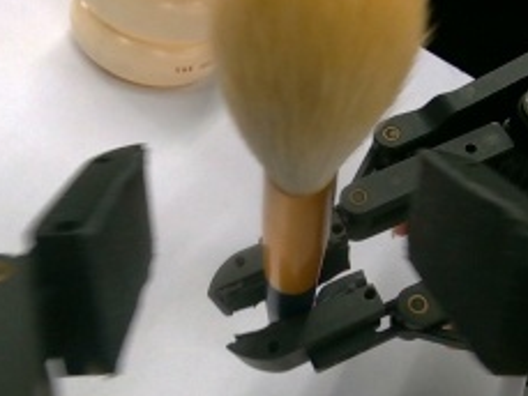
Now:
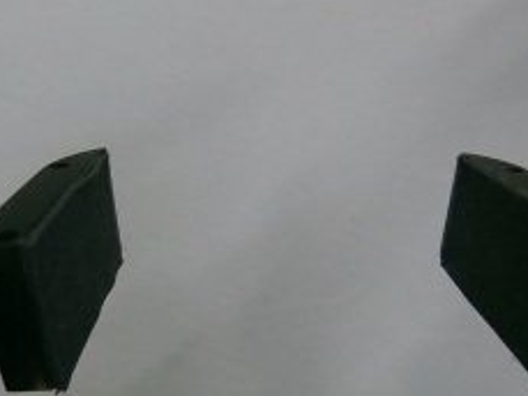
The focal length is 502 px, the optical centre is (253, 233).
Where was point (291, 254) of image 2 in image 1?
out of view
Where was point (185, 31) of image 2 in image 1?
out of view
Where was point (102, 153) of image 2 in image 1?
on the gripper
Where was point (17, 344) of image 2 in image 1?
on the gripper
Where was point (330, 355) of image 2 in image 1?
out of view
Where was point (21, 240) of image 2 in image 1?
on the gripper
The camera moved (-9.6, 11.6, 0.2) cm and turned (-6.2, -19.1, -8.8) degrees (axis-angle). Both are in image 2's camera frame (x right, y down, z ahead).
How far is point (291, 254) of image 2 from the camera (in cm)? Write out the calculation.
In image 1: out of view, so can't triangulate
Depth ≈ 17.2 cm
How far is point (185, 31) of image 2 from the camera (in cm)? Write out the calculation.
In image 1: out of view, so can't triangulate
Depth ≈ 21.6 cm
